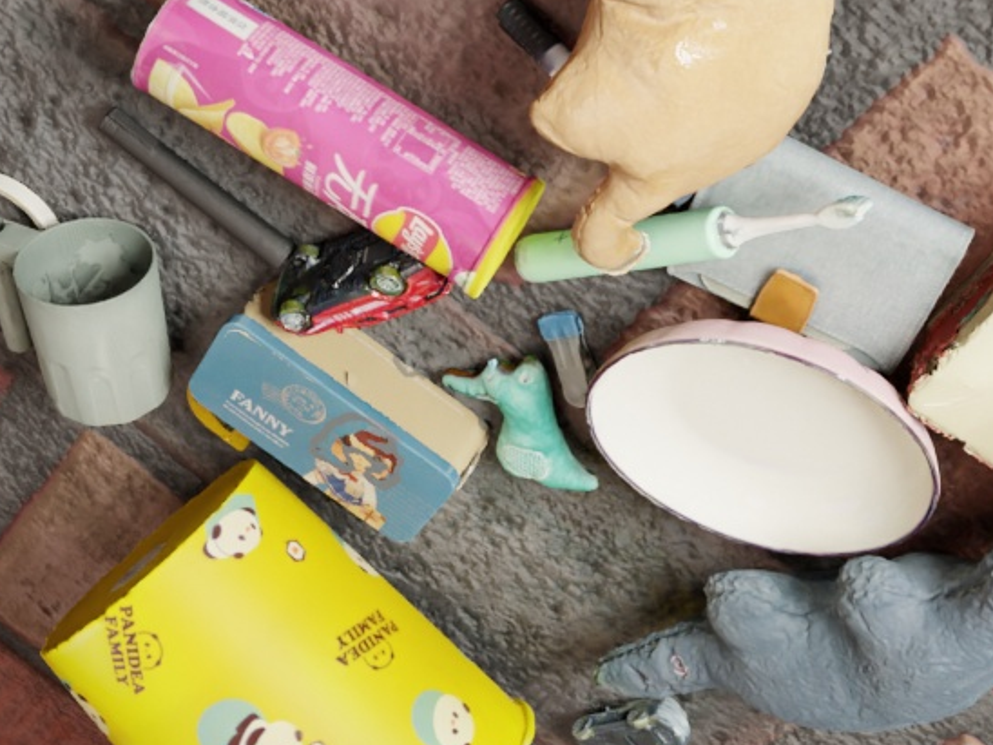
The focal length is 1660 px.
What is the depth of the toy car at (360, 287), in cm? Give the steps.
Edges: (280, 324), (443, 274)
Actual span ≈ 9.6 cm
Apparent span = sqrt((443 - 280)^2 + (324 - 274)^2) = 170 px
Distance = focal length * actual span / apparent span = 1660 * 9.6 / 170 = 93.7 cm
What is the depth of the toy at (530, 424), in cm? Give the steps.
Edges: (492, 359), (554, 489)
Actual span ≈ 8.5 cm
Apparent span = sqrt((554 - 492)^2 + (489 - 359)^2) = 144 px
Distance = focal length * actual span / apparent span = 1660 * 8.5 / 144 = 98.0 cm
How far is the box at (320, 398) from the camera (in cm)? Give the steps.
Edges: (210, 341), (460, 487)
Actual span ≈ 17.6 cm
Apparent span = sqrt((460 - 210)^2 + (487 - 341)^2) = 290 px
Distance = focal length * actual span / apparent span = 1660 * 17.6 / 290 = 100.7 cm
